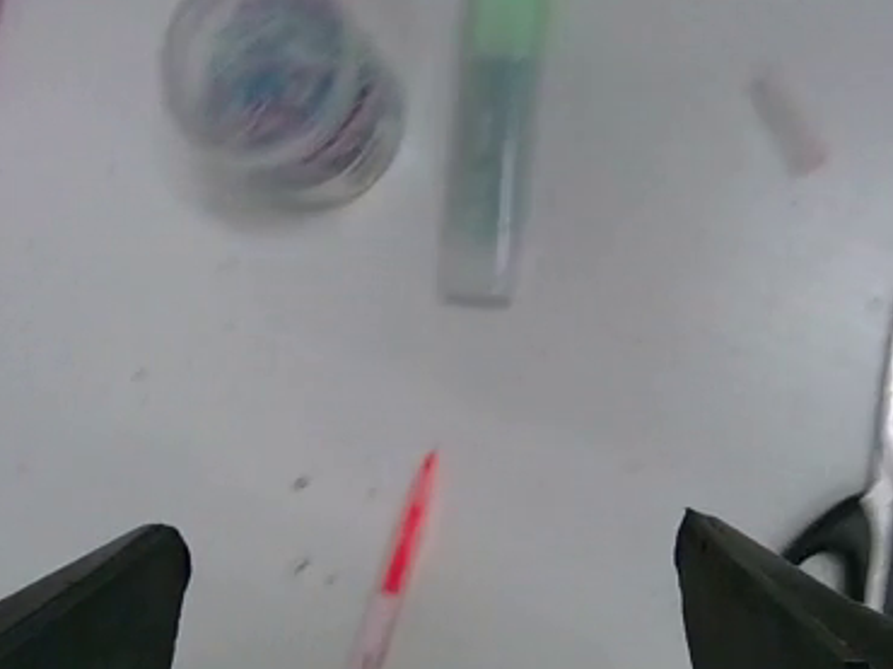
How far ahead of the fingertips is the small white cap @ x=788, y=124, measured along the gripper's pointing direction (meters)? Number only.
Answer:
0.168
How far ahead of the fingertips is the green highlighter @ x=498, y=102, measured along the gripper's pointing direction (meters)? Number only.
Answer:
0.178
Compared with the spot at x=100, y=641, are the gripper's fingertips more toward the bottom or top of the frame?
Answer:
top
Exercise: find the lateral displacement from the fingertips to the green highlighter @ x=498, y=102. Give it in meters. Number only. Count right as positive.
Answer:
0.017
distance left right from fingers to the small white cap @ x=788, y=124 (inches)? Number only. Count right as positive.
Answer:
4.1
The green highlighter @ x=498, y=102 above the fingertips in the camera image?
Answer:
yes
